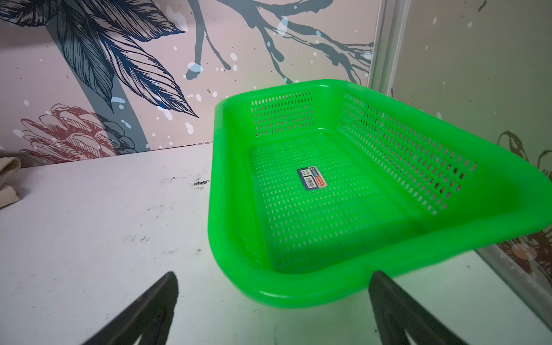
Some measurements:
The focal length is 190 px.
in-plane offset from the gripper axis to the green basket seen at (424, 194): 18 centimeters to the right, 4 centimeters down
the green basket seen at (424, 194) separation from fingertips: 23 centimeters
